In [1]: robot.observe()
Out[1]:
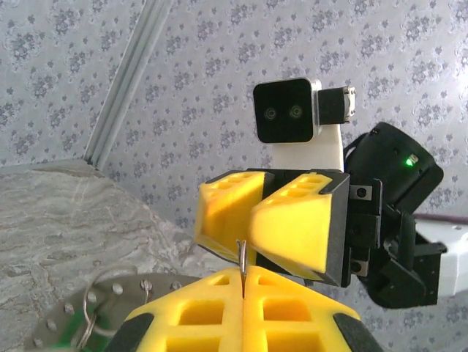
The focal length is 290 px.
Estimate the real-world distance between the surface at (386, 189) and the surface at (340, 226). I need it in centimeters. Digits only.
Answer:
12
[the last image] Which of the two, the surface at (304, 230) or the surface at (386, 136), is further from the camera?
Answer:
surface at (386, 136)
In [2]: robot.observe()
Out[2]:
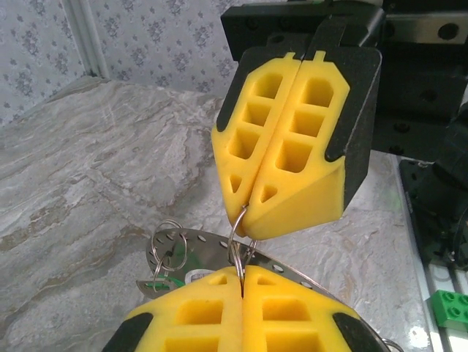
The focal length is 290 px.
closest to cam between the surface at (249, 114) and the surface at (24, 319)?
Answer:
surface at (249, 114)
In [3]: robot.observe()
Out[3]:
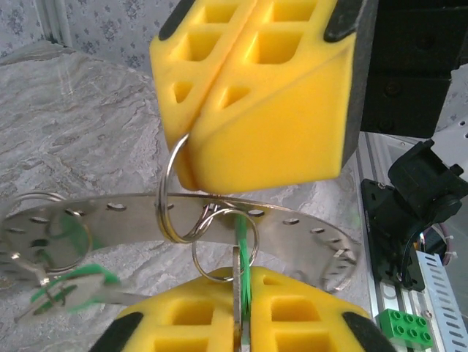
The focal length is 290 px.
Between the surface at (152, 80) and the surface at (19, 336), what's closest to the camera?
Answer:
surface at (19, 336)
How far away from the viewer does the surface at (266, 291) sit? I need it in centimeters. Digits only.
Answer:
7
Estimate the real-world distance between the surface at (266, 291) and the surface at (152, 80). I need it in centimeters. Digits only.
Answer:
62
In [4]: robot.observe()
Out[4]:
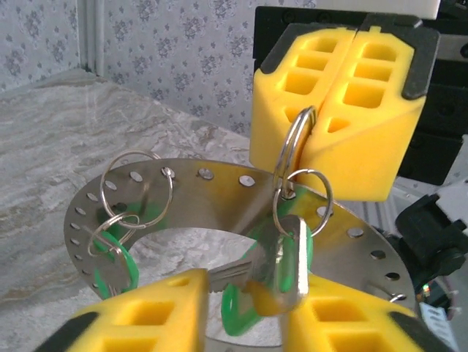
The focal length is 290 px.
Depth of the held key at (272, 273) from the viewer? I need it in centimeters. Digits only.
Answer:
7
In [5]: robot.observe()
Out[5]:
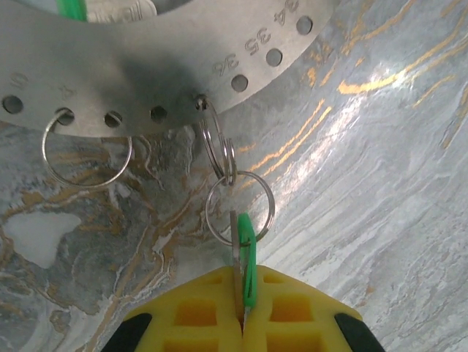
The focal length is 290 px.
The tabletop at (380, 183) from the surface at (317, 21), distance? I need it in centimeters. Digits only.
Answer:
6
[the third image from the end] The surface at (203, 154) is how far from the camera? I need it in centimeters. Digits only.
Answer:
6
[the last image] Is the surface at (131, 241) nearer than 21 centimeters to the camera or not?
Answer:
Yes.
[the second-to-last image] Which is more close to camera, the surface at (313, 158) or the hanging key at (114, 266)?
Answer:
surface at (313, 158)
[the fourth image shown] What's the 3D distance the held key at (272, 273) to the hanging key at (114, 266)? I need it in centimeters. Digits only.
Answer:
8
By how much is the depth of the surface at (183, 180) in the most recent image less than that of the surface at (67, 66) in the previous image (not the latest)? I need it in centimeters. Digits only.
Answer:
60
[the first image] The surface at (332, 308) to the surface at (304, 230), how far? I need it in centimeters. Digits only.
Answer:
6
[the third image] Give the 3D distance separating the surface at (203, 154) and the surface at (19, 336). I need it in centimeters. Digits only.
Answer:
32
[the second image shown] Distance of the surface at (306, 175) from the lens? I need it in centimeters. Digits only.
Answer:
9
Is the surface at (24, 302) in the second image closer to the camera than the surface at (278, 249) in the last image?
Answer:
No.
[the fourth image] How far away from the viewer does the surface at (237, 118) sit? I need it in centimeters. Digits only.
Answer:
73
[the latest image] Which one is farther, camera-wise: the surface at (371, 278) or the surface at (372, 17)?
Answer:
surface at (371, 278)
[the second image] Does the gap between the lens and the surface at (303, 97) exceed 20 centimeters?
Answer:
No.
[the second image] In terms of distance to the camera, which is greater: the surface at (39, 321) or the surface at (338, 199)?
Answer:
surface at (39, 321)
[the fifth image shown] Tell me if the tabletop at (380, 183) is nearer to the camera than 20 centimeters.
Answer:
Yes.
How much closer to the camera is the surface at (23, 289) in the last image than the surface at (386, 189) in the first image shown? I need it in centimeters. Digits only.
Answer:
14
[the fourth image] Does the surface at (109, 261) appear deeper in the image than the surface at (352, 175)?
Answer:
Yes.
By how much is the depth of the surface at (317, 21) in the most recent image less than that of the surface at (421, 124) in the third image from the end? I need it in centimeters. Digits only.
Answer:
2
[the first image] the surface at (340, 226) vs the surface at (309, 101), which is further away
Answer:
surface at (309, 101)
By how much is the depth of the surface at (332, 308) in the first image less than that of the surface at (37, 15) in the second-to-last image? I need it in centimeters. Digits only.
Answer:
50
